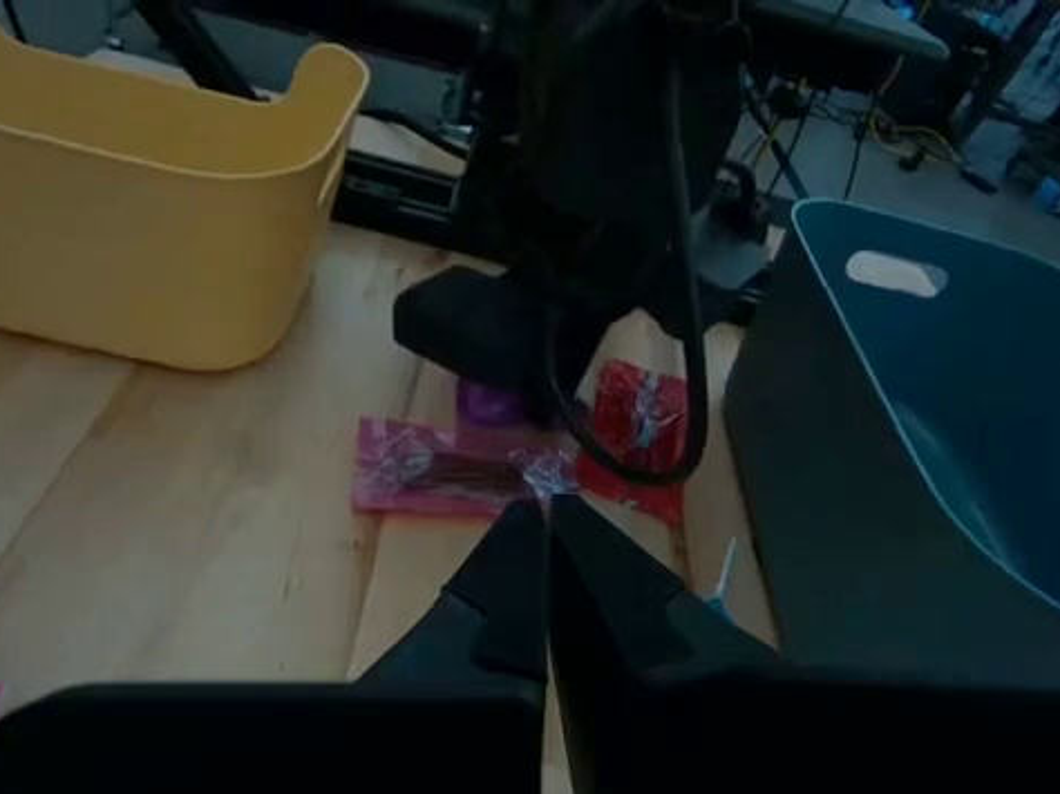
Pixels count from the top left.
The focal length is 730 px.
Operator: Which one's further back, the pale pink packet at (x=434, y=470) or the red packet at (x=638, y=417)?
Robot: The red packet sits farther back.
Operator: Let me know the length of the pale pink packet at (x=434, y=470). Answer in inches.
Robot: 4.2 in end to end.
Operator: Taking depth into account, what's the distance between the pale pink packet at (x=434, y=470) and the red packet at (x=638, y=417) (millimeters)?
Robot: They're about 130 mm apart.
